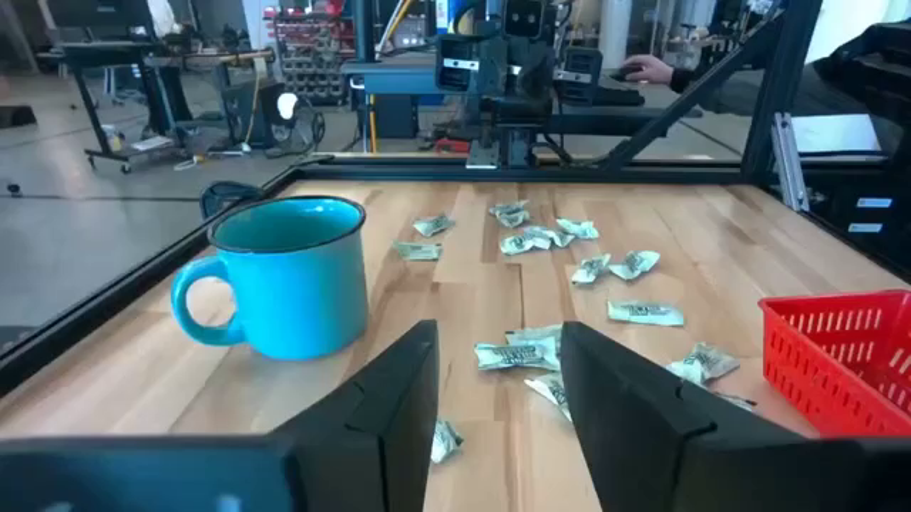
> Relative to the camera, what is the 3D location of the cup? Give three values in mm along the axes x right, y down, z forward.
[-111, -1, 302]
